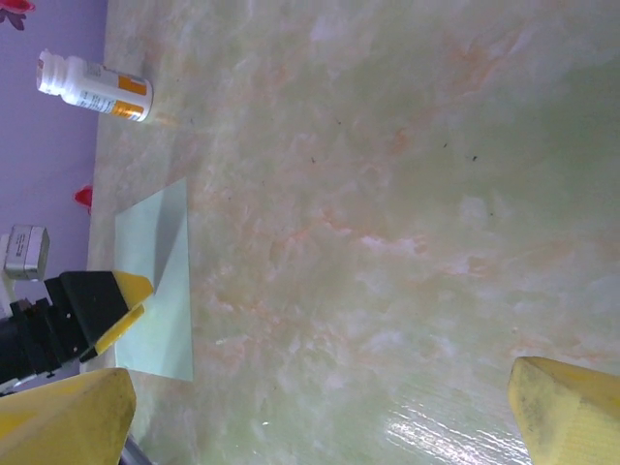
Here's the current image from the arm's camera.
Q: Should someone who says the marble at x=399, y=165 appears left of the gripper in the wrist camera view be corrected?
A: yes
Q: In standard image pixel coordinates, would the check x(the marble at x=399, y=165) < x(the small white bottle at x=89, y=86) pass?
A: no
Q: If something moved straight from the lens to each object at the same pace, which trip, to the small white bottle at x=89, y=86 or the marble at x=399, y=165, would be slower?
A: the small white bottle
Q: Going by the picture, should the small white bottle at x=89, y=86 be shifted right or left to make it less off-centre?
A: right
Q: If you scatter-plot the objects' pixel coordinates on matplotlib's default y-up axes without inverting them, which of the small white bottle at x=89, y=86 or the marble at x=399, y=165 is plotted lower?
A: the small white bottle
